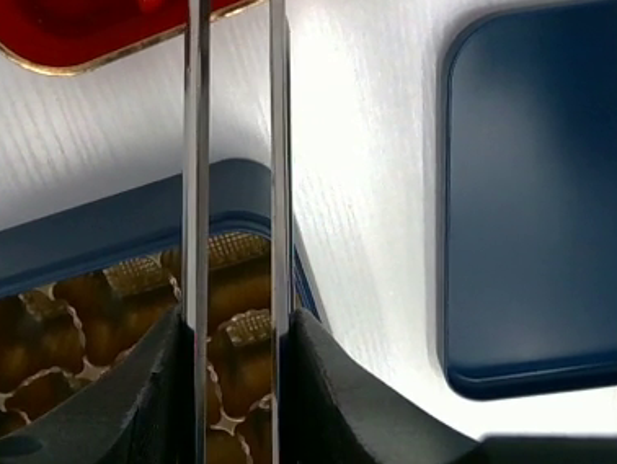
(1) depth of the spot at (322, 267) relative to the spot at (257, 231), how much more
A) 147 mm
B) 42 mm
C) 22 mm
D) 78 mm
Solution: D
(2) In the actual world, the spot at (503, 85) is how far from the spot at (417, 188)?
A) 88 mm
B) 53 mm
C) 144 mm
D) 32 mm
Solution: B
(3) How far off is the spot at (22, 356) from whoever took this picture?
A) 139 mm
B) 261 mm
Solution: B
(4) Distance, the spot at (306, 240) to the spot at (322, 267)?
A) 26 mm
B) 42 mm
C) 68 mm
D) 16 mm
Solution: D
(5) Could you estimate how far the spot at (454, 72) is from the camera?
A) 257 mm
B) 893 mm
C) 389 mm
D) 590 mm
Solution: A
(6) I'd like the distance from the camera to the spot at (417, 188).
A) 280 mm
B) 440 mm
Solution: A
